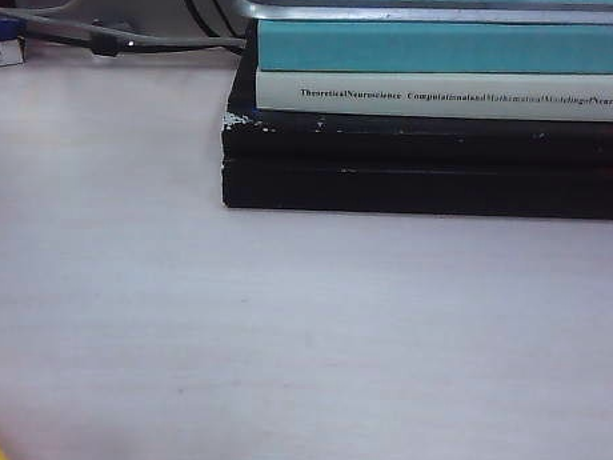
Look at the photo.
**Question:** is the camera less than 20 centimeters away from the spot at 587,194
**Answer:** no

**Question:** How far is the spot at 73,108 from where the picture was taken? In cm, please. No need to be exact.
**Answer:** Roughly 48 centimeters.

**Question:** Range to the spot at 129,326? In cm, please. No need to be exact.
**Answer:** Close to 29 centimeters.

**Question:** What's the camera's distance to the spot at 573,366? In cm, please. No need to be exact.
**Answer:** The camera is 27 centimeters from the spot at 573,366.

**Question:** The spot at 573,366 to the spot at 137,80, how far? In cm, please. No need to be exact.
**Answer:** About 42 centimeters.

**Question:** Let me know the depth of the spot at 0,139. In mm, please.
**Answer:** That's 439 millimeters.

